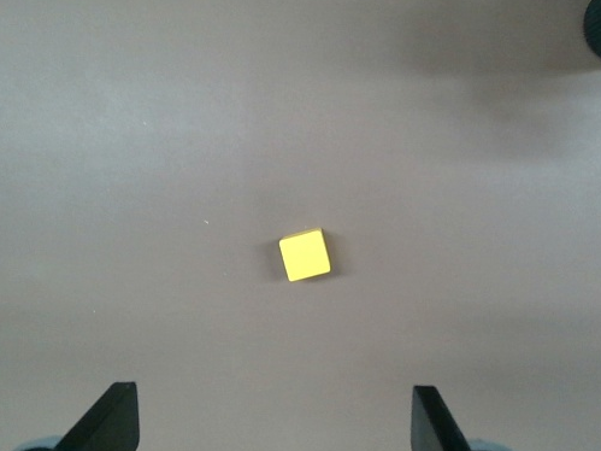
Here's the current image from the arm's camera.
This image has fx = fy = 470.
The separation between the fingertips and the yellow block near 305,255 measures 37 centimetres.
